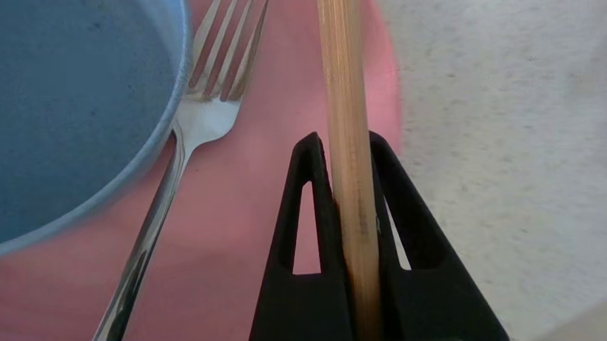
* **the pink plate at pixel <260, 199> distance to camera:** 172 millimeters
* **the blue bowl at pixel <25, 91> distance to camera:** 152 millimeters
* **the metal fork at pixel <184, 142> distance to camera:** 160 millimeters
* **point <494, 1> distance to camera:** 235 millimeters
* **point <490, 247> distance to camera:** 204 millimeters
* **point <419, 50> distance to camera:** 214 millimeters
